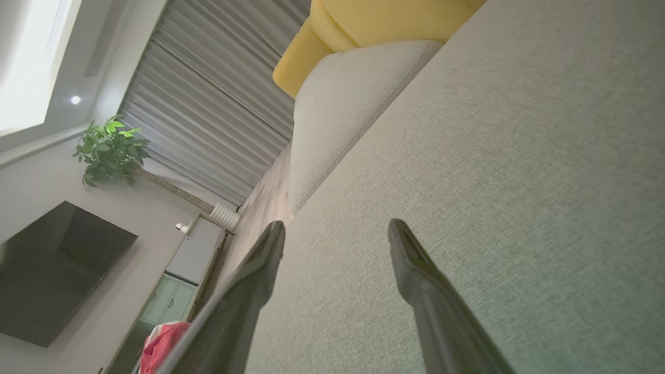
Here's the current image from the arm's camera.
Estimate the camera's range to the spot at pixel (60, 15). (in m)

About 2.10 metres.

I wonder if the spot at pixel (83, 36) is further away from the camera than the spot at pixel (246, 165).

No.

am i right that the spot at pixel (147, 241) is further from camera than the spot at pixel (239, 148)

No.

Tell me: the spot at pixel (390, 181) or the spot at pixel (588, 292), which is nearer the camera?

The spot at pixel (588, 292).

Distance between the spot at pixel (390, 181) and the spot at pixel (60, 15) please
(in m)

About 3.54 metres.

